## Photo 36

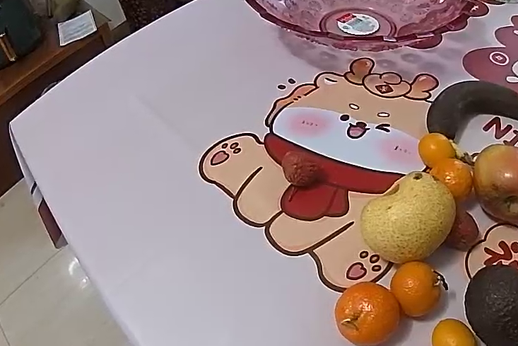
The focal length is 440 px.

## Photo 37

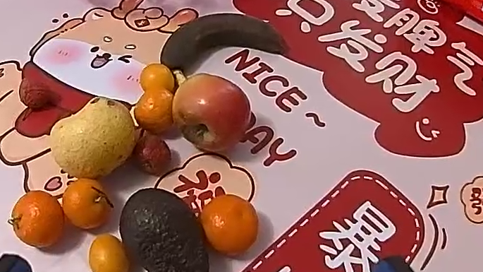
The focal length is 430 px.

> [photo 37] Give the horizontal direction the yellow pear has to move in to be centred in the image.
right
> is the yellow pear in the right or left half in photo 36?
right
